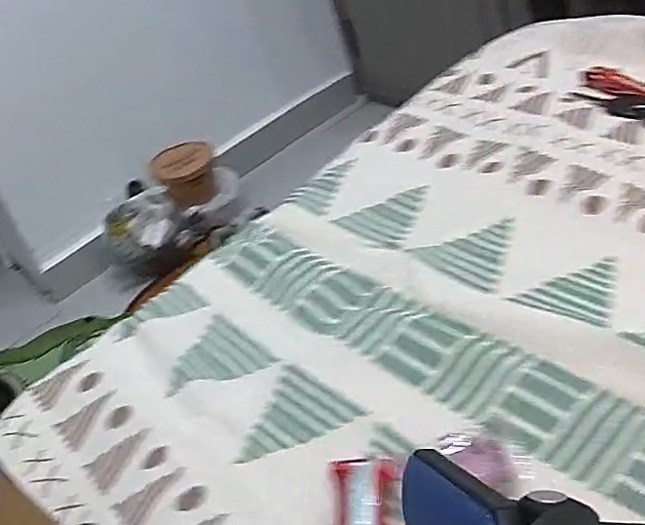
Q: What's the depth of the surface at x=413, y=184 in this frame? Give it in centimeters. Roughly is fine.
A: About 55 centimeters.
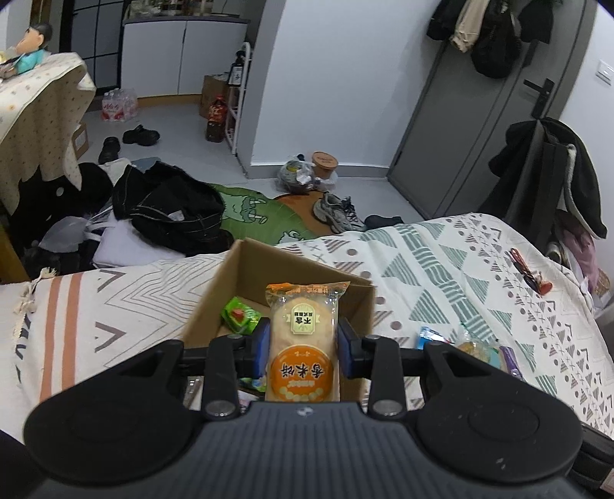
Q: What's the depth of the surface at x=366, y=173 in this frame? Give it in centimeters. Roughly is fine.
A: About 165 centimeters.
